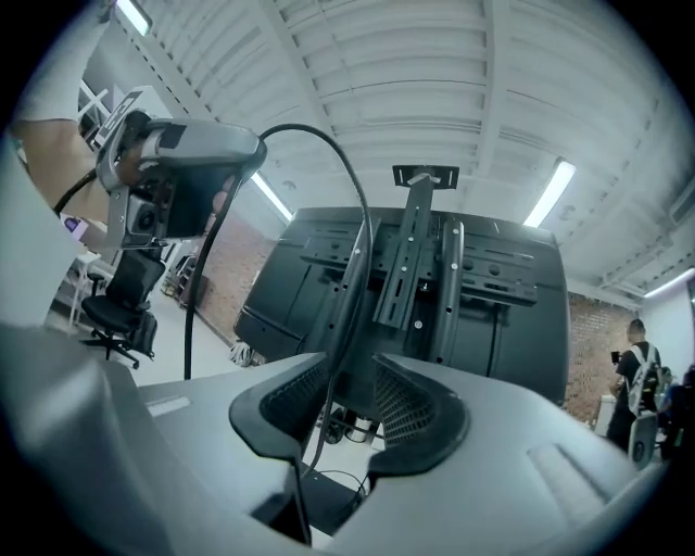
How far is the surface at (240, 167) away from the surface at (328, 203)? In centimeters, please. 231.6 cm
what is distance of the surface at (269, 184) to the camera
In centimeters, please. 185.6 cm
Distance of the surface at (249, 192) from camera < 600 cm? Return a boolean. true
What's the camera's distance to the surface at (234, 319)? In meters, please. 2.854 m
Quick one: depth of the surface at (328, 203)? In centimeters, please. 219.8 cm
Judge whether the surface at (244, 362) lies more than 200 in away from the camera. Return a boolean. false
